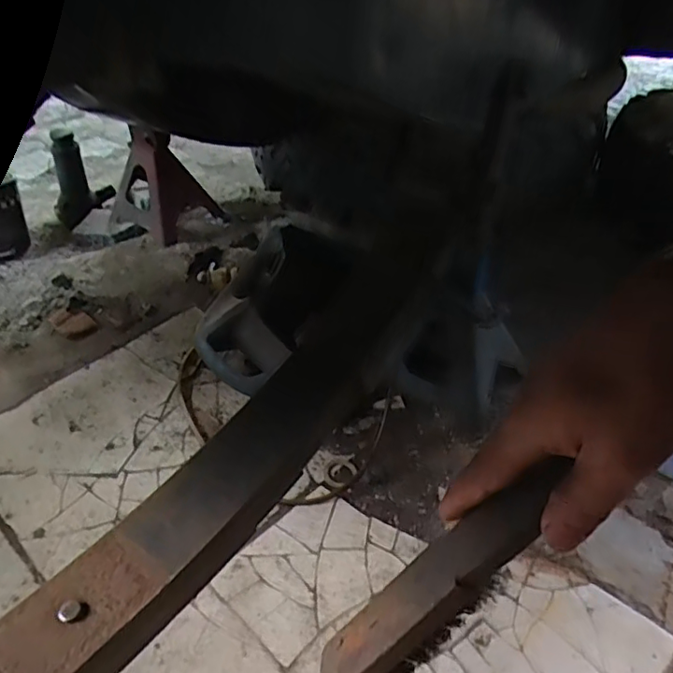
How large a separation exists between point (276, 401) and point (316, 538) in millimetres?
255

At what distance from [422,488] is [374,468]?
0.063m

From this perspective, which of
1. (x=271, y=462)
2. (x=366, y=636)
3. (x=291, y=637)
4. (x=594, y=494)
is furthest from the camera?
(x=291, y=637)

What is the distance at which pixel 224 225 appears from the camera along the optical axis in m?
1.125

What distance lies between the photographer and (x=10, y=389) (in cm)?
80.8

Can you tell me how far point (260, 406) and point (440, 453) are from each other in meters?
0.358

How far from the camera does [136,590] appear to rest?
1.198 ft

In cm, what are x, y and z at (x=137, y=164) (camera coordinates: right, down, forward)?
(-35.1, -30.3, 103.9)

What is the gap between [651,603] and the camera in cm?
59.0

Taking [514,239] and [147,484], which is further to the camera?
[514,239]

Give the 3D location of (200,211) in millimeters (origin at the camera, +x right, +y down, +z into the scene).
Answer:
(-260, -238, 1123)

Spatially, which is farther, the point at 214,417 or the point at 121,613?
the point at 214,417

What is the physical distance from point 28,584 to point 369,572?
0.358m

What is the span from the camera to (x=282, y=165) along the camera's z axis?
1093mm

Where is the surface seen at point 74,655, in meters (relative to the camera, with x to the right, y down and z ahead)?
(-0.149, 0.181, 0.333)

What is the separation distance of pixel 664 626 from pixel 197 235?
940mm

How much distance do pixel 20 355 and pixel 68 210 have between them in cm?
39.4

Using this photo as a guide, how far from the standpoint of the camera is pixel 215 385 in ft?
2.711

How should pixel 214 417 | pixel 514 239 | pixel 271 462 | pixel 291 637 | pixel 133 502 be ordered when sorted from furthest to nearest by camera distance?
pixel 514 239 → pixel 214 417 → pixel 133 502 → pixel 291 637 → pixel 271 462

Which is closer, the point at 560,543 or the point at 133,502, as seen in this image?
the point at 560,543

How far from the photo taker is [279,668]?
55.7 cm

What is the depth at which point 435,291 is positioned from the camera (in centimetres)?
73.3

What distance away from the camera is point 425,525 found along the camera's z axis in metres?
0.679
